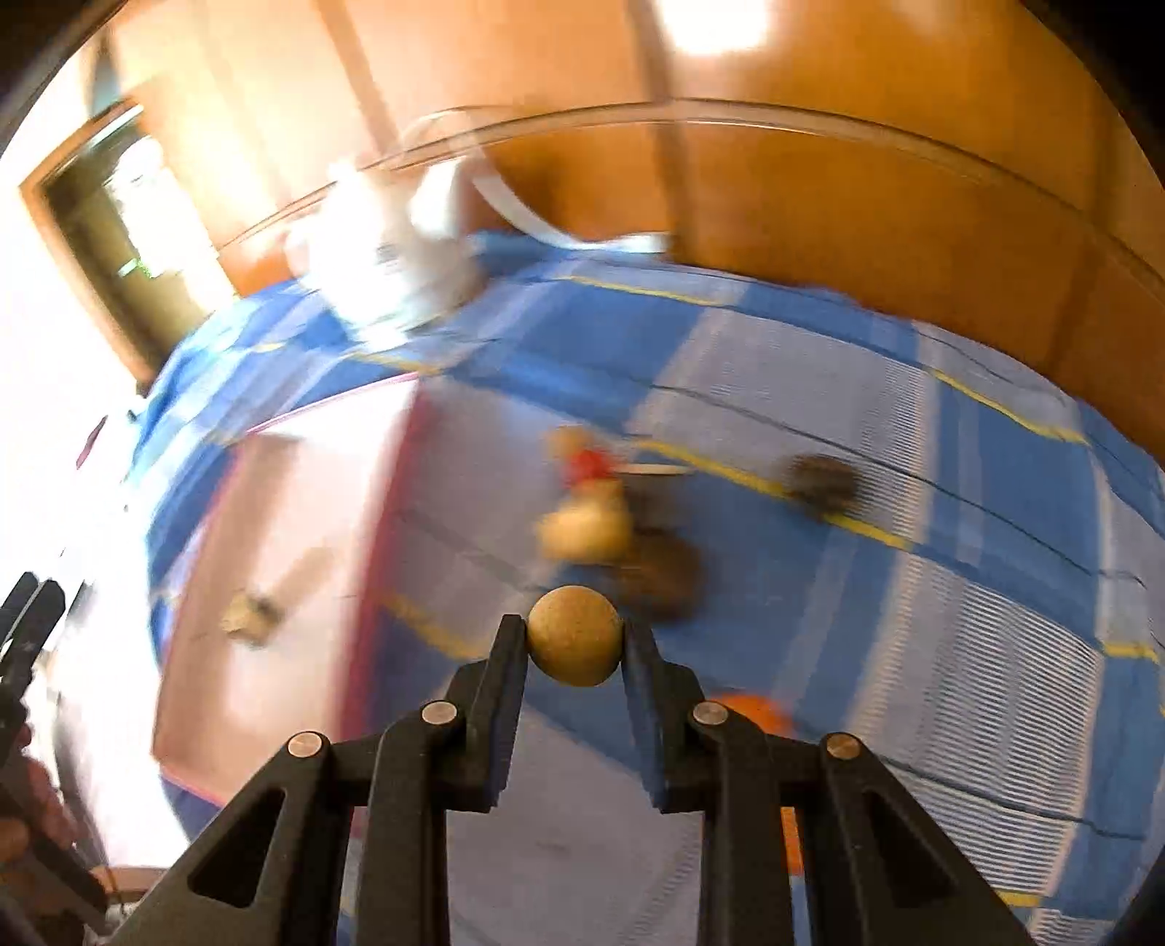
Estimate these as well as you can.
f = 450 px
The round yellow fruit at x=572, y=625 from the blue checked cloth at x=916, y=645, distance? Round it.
approximately 7 inches
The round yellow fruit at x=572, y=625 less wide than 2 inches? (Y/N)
Y
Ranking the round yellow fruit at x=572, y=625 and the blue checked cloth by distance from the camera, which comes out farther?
the blue checked cloth
